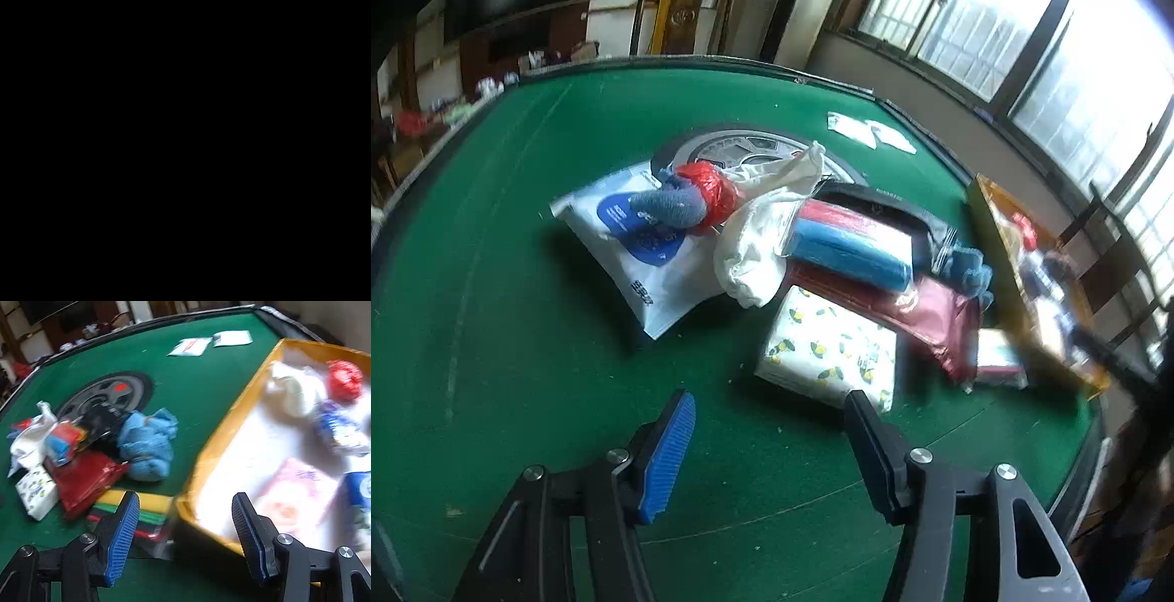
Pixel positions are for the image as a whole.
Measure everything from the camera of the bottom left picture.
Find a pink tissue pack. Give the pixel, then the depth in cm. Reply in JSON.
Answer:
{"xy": [297, 494], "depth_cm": 16.0}

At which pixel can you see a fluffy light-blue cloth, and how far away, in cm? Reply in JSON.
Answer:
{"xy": [149, 444], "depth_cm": 22.6}

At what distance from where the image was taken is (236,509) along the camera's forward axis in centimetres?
10.4

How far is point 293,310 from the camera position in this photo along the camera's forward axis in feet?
4.63

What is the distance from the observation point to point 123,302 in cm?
209.3

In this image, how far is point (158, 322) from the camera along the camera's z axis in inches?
25.63

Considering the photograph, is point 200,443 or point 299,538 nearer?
point 299,538

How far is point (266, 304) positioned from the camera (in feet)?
5.62

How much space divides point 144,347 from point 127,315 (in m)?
2.17

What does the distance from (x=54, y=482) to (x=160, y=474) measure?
134 millimetres

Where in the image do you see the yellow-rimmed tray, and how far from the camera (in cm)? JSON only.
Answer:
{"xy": [223, 434], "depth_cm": 21.5}

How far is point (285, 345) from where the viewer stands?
0.30 m

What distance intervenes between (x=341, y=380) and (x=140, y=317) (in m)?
2.63

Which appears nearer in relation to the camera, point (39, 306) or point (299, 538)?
point (299, 538)

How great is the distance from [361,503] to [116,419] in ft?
0.88

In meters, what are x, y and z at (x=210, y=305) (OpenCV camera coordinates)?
(0.283, -1.652, 2.075)

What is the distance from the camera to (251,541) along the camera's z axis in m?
0.08

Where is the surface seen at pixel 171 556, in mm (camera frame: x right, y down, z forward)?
(-12, 93, 178)

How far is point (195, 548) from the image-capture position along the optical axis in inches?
7.10

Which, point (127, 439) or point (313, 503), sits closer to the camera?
point (313, 503)
